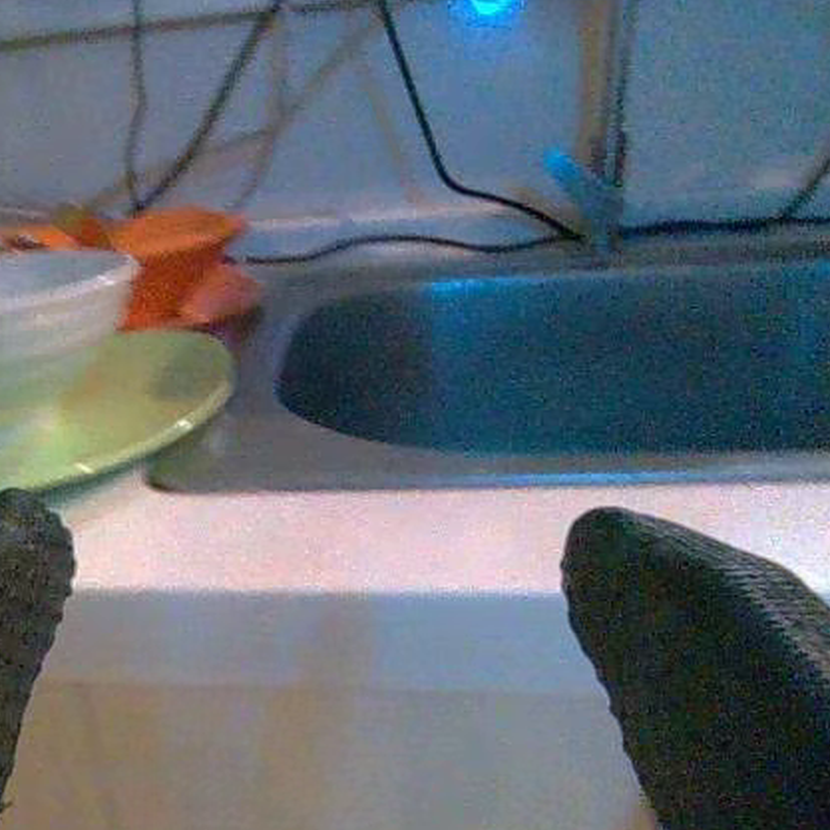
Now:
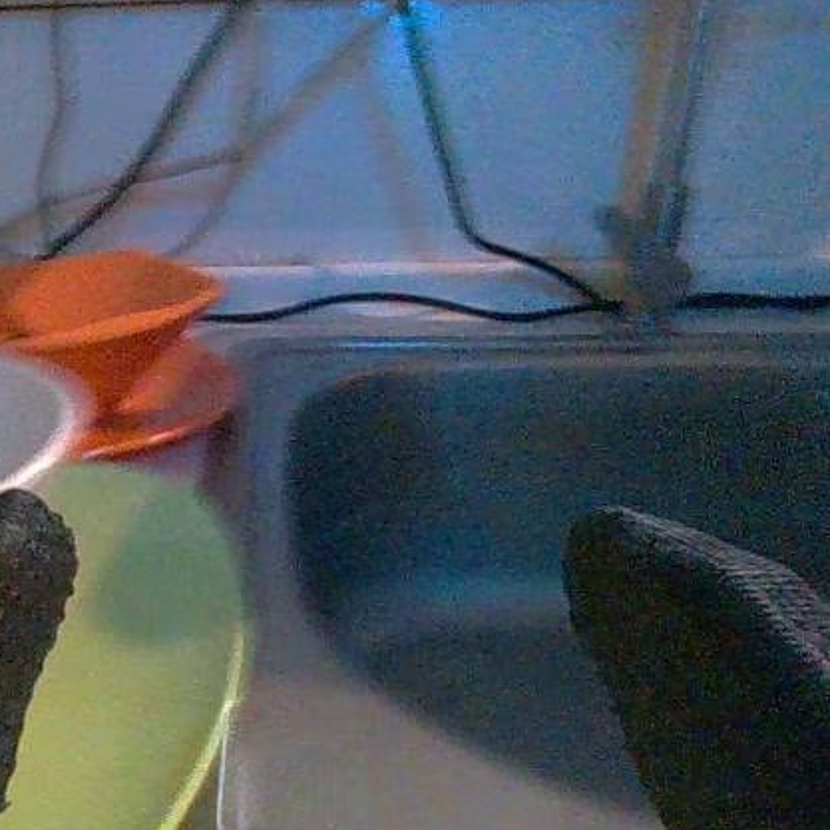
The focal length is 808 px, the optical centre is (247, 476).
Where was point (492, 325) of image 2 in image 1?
[479, 257]
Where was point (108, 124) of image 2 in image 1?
[173, 116]
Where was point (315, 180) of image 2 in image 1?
[331, 149]
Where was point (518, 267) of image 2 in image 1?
[496, 208]
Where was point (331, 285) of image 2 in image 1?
[348, 231]
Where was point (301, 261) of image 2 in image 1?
[324, 214]
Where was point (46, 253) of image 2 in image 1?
[132, 214]
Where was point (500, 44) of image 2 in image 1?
[467, 35]
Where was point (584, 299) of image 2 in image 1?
[553, 232]
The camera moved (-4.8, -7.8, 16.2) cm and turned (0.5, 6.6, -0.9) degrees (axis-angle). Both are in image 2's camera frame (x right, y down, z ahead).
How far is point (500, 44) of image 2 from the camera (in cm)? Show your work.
In image 1: (467, 35)
Lens distortion: small
With the camera's turn undone = (467, 35) rotated by (-0.5, -6.6, 0.9) degrees = (375, 57)
Shift in x = 375 - 500 = -125 px
Pixels from centre = 375 - 247 = 128 px
Depth = (focal length * move right - pixels from centre * move ahead) / shift = (808 * (-4.8) - 128 * 16.2) / (-125) = (-3878.4 - 2073.6) / (-125) = -5952 / (-125) = 47.6 cm
